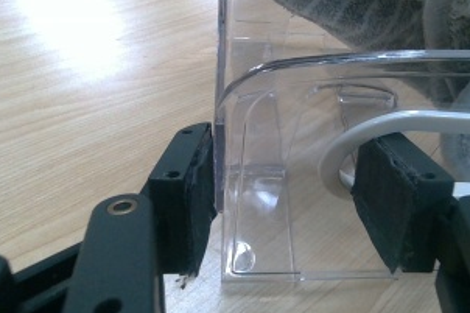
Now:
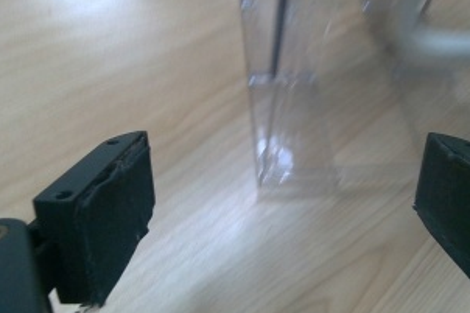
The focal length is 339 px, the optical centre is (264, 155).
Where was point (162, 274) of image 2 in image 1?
out of view
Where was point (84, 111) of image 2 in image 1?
[52, 186]
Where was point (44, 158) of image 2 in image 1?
[7, 233]
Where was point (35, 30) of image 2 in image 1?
[15, 107]
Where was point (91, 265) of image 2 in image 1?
on the gripper
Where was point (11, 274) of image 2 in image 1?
on the gripper
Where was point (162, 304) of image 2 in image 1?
out of view
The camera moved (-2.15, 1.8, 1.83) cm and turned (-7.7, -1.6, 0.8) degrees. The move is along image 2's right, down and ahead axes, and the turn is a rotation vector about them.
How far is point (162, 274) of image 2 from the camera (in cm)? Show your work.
Match in image 1: out of view, so can't triangulate
Depth ~ 15.2 cm
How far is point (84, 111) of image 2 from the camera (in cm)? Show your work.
Match in image 1: (52, 186)
Lens distortion: small
Corrected for the turn = (52, 186) rotated by (7.7, 1.6, -0.8) degrees = (66, 143)
Disparity in y = 143 - 111 = 32 px
Pixels from centre = 143 - 155 = -12 px
Depth = (focal length * move down - pixels from centre * move ahead) / disparity = (339 * 1.8 - (-12) * 1.83) / 32 = (610.2 - (-21.96)) / 32 = 632.16 / 32 = 19.8 cm
